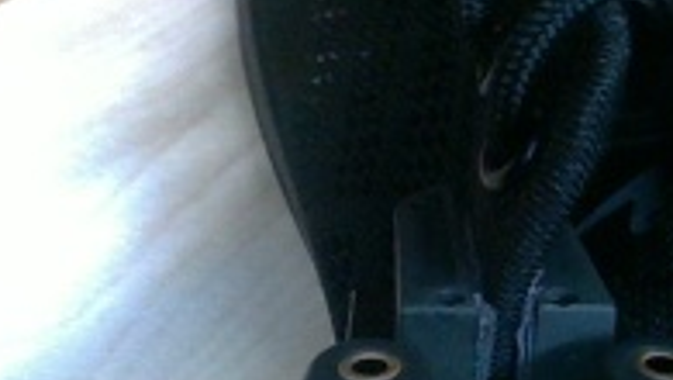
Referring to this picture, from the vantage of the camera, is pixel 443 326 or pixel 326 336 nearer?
pixel 443 326

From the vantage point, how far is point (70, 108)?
18.6cm

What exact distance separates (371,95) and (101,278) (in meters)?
0.081

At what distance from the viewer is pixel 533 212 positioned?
0.084 metres

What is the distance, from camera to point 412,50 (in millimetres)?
129

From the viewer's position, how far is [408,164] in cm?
12.6

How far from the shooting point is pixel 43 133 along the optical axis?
184 mm

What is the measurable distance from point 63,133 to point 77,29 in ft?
0.087

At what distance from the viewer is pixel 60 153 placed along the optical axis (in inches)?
7.20

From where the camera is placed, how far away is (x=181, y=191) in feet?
0.591

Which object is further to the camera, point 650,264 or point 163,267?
point 163,267

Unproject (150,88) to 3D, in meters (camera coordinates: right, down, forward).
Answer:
(-0.044, -0.024, 0.186)

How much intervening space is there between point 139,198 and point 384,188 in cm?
7.4

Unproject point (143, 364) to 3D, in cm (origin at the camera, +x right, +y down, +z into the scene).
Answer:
(-4.3, 3.9, 17.1)

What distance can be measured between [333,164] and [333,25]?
2.8 cm

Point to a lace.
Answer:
[498,329]

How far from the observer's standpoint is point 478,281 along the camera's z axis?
3.37 inches

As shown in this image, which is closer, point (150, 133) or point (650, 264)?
point (650, 264)
